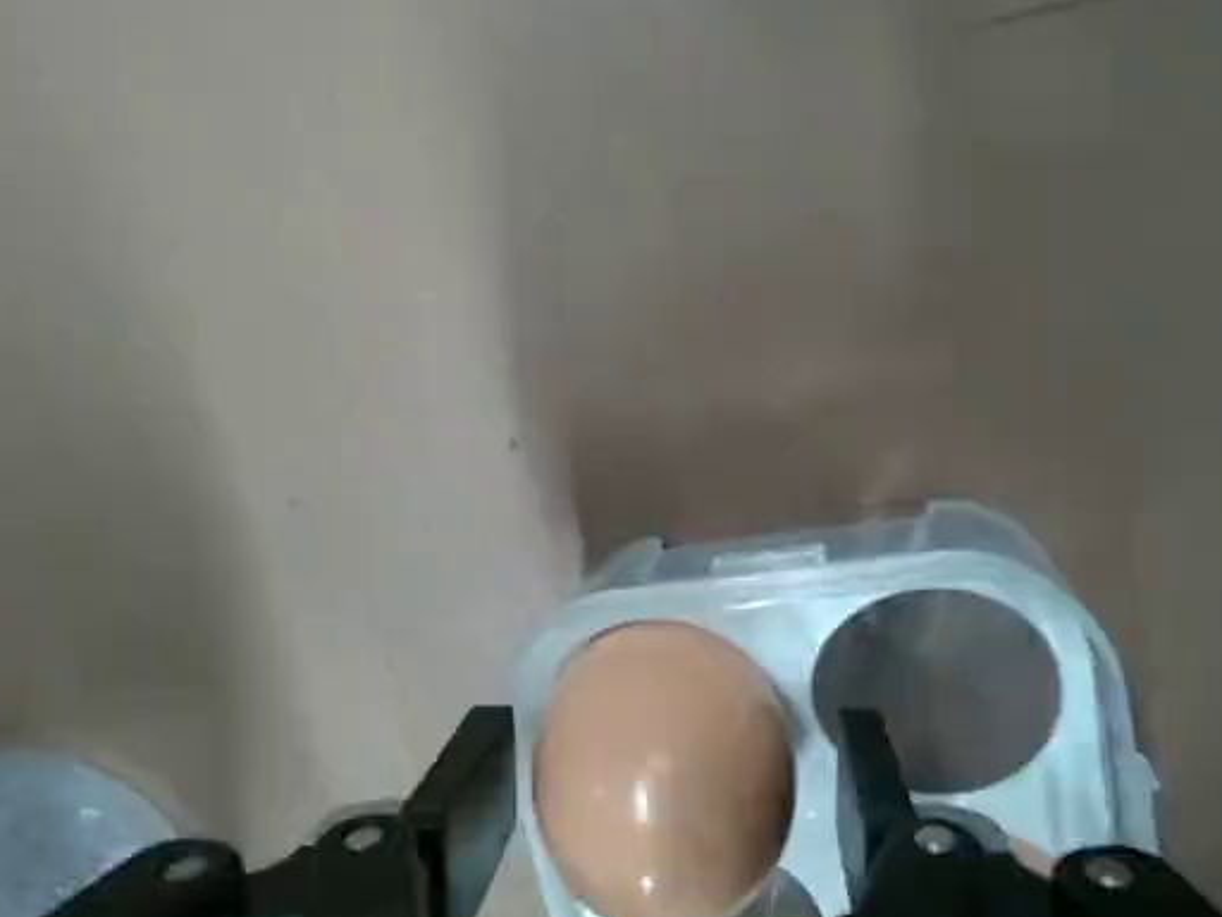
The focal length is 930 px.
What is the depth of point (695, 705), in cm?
13.8
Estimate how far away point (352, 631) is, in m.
0.20
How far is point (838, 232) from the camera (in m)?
0.17
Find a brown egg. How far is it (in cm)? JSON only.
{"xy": [662, 765], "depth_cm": 13.2}
